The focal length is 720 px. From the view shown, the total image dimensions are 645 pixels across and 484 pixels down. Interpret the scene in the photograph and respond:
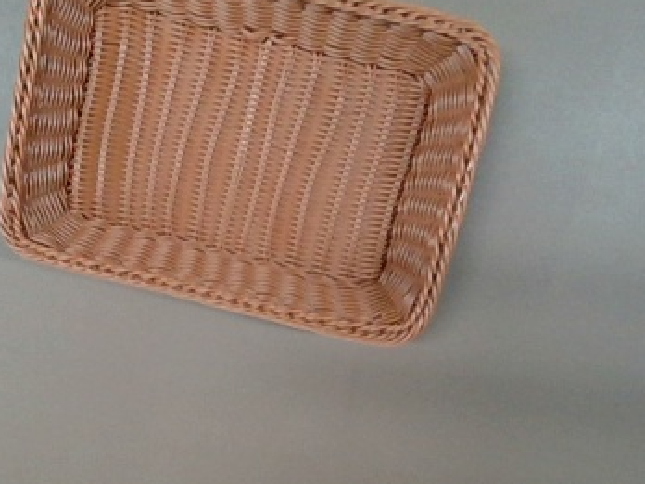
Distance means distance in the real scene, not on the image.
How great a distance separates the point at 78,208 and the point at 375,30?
10.91 inches

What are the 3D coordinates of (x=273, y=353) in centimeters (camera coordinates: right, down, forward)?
(-4.4, 9.8, 62.5)

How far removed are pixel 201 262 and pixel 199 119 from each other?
11.7cm

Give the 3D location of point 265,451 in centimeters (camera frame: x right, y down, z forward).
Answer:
(-5.1, 18.9, 63.4)

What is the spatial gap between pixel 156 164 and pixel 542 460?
0.43 m

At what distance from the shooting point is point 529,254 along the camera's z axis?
2.075ft

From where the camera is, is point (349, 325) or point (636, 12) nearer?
point (349, 325)

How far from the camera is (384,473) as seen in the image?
645mm

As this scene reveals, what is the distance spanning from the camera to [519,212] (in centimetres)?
62.8

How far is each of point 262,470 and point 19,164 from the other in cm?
33.6

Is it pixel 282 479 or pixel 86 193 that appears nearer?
pixel 86 193

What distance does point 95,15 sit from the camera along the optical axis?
578 mm

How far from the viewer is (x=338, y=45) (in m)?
0.58

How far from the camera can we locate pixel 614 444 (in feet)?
2.16

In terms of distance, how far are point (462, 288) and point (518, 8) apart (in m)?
0.23

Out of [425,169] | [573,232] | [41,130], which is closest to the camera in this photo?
[41,130]

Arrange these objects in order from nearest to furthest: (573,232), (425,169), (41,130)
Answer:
1. (41,130)
2. (425,169)
3. (573,232)

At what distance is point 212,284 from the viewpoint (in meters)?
0.56

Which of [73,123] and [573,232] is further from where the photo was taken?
[573,232]

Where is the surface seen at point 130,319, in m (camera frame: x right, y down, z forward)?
(-0.168, 0.068, 0.611)

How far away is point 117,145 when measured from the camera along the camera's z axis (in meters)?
0.59

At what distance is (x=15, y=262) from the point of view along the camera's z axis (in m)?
0.60

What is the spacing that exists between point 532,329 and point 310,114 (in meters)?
0.27
